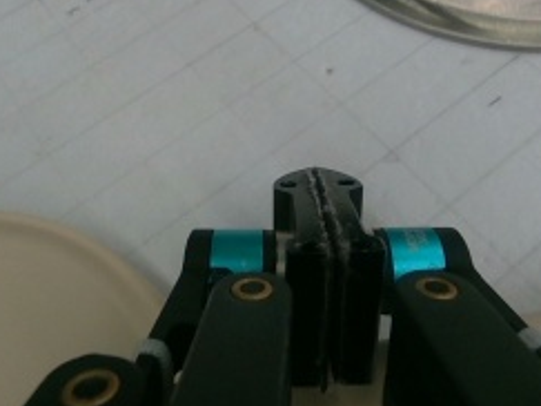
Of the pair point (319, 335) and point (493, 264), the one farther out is point (493, 264).
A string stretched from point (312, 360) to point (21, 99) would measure 12 centimetres.
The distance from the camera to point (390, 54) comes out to 14 centimetres.
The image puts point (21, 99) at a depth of 14 centimetres.
